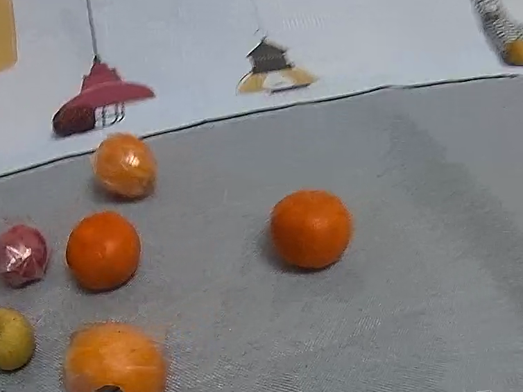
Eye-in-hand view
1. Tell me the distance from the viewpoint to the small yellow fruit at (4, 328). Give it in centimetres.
roughly 18.8 cm
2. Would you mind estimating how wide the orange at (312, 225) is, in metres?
roughly 0.036 m
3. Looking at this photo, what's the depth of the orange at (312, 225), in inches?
roughly 8.7 in
